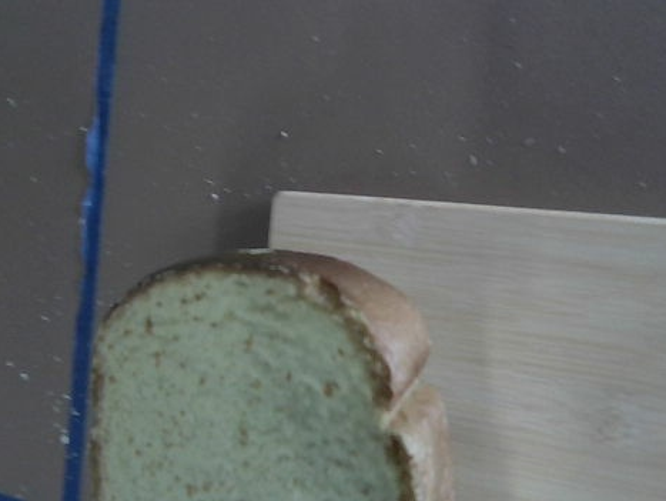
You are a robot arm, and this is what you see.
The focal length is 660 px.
Query: Camera-to-surface at column 174, row 240 range? Reply in plain English.
Result: The camera is separated from the surface at column 174, row 240 by 29.5 cm.
Query: Can you measure the surface at column 174, row 240 to the surface at column 575, row 464? Reply in plain English.
Result: The real-world distance between the surface at column 174, row 240 and the surface at column 575, row 464 is approximately 18.5 cm.
Query: Does the surface at column 599, row 324 or the surface at column 116, row 122 sit farther from the camera? Reply in plain English.
Result: Comparing the surface at column 599, row 324 with the surface at column 116, row 122, the object at greater depth is the surface at column 116, row 122.
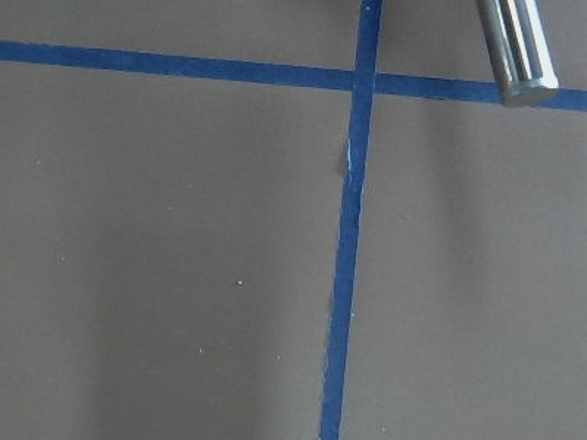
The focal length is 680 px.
Query: Camera-to-surface at column 149, row 21 range? Reply in plain English.
Result: The camera is separated from the surface at column 149, row 21 by 34.2 cm.
Query: Can you measure the surface at column 158, row 327 to the surface at column 377, row 311? Reply in plain English.
Result: The real-world distance between the surface at column 158, row 327 and the surface at column 377, row 311 is approximately 11.0 cm.
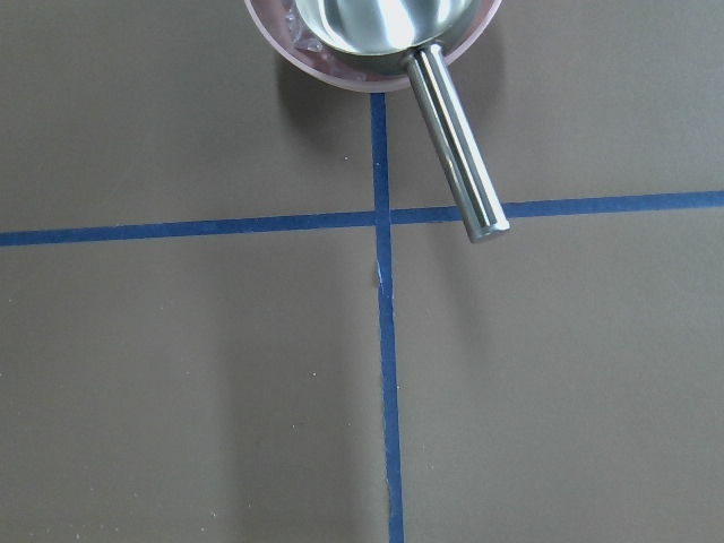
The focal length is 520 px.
Query: Camera-to-surface at column 518, row 158 range? Reply in plain English.
Result: The camera is separated from the surface at column 518, row 158 by 34.1 cm.
Query: Can you measure the surface at column 218, row 112 to the surface at column 294, row 483? Reply in plain English.
Result: The real-world distance between the surface at column 218, row 112 and the surface at column 294, row 483 is approximately 26.2 cm.
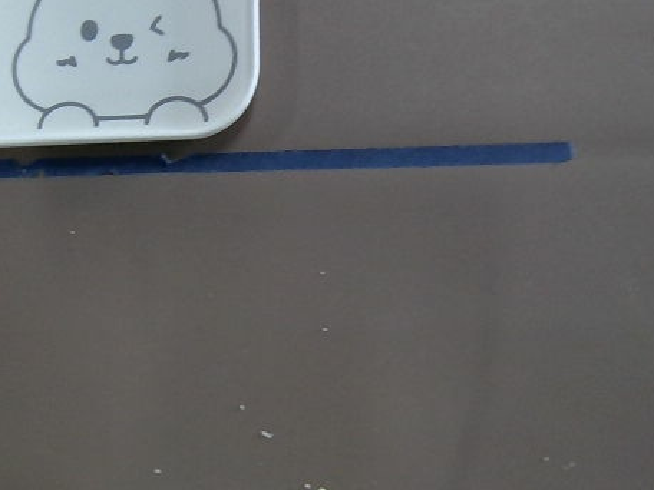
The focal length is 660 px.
Query: Camera-to-surface at column 280, row 73 range? Reply in plain English.
Result: The camera is separated from the surface at column 280, row 73 by 33.5 cm.
Query: Can you measure the surface at column 138, row 59 to the surface at column 433, row 191? Reply in plain English.
Result: The real-world distance between the surface at column 138, row 59 and the surface at column 433, row 191 is approximately 16.4 cm.
